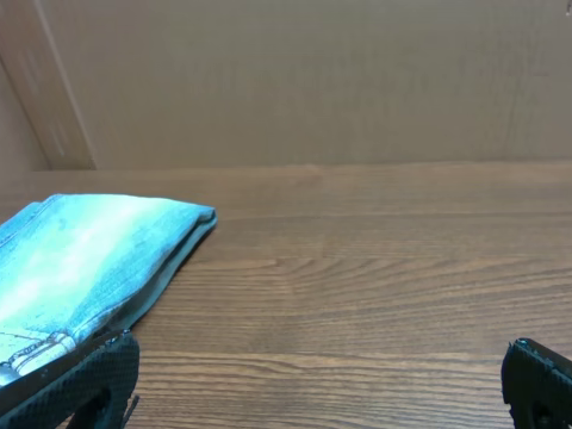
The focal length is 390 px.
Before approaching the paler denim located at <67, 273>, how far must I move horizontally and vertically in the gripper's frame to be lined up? Left 22.3 centimeters, down 12.0 centimeters
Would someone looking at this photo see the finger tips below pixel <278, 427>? No
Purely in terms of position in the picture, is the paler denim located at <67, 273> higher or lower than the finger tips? Higher
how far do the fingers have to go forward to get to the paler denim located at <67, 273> Roughly 20.5 centimeters
